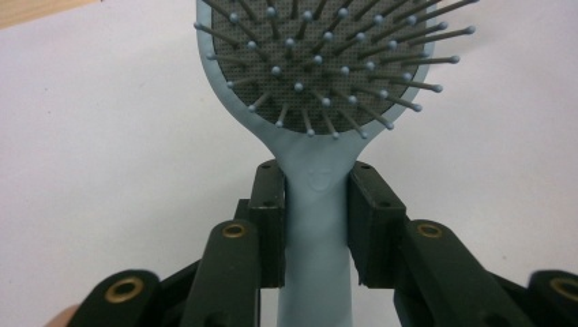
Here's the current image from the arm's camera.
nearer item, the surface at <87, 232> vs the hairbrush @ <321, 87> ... hairbrush @ <321, 87>
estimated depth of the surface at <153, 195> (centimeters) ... 19.6
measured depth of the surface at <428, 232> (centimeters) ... 7.1
